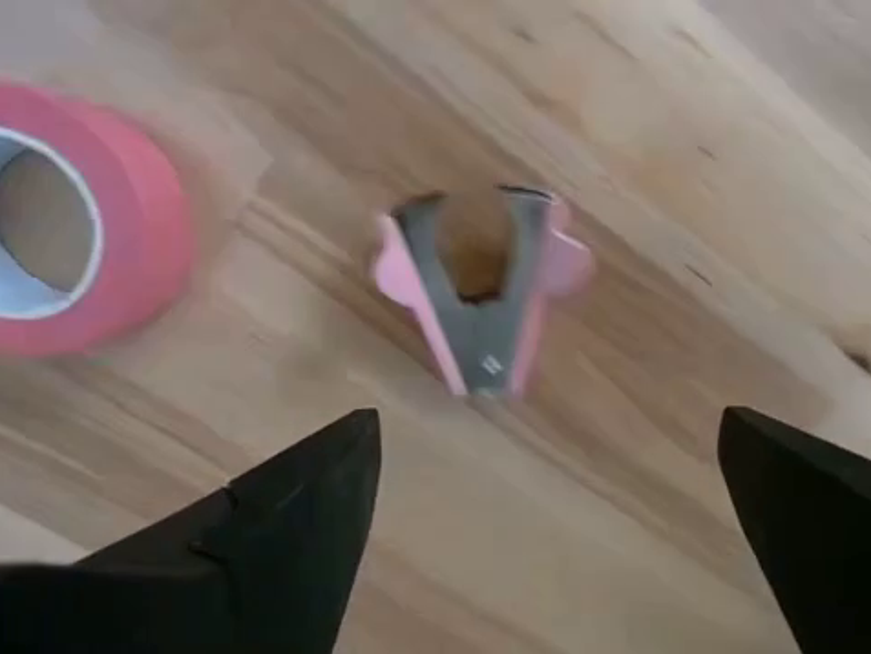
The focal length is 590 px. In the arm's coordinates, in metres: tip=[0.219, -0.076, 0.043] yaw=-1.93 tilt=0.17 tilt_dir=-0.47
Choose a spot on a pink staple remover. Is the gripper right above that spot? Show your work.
Pink staple remover: at (482, 335)
Going straight down, the gripper lands at: (538, 354)
Offset right in the picture ≈ -0.015 m
Offset up in the picture ≈ 0.007 m
Picture right, in the arm's axes = (cos(yaw), sin(yaw)) = (cos(-1.93), sin(-1.93)) = (-0.352, -0.936)
Picture up, in the arm's axes = (-sin(yaw), cos(yaw)) = (0.936, -0.352)
Move = offset right · picture right + offset up · picture up = -0.015 · (-0.352, -0.936) + 0.007 · (0.936, -0.352) = (0.012, 0.012) m
New position = tip + move = (0.219, -0.076) + (0.012, 0.012) = (0.231, -0.064) m
Distance to move = √(0.012² + 0.012²) = 0.017 m
Lined up (within 0.02 m)? 0.017 < 0.02, so yes
